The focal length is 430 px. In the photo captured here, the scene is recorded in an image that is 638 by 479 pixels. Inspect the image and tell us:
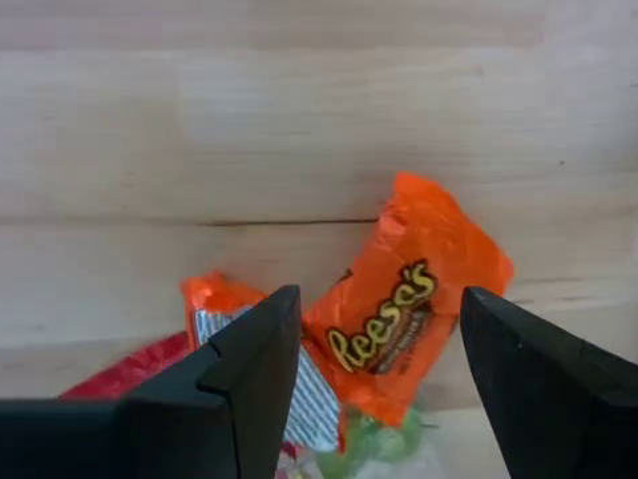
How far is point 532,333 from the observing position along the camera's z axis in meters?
0.077

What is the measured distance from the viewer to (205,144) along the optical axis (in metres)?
0.125

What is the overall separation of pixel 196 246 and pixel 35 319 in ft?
0.194

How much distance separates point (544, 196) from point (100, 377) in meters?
0.160

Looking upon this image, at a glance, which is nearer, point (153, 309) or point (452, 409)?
point (153, 309)

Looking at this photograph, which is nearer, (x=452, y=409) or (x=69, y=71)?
(x=69, y=71)

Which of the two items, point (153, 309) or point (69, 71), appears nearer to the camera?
point (69, 71)

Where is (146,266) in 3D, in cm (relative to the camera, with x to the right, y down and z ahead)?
(-5.4, 0.9, 13.9)

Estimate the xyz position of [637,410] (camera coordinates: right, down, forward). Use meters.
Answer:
(0.040, 0.022, 0.052)

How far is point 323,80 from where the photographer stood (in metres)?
0.119

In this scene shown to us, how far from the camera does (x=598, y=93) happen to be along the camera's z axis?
0.401ft

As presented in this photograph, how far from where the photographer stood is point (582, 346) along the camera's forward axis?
7.2cm

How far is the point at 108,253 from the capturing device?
0.450 feet

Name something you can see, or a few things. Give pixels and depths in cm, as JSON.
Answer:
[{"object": "orange packet", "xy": [407, 313], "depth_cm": 12.1}]

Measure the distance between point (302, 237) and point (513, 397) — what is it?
0.254 feet

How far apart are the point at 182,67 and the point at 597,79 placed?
0.118 m

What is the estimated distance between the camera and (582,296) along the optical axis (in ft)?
0.490

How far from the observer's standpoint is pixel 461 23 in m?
0.114
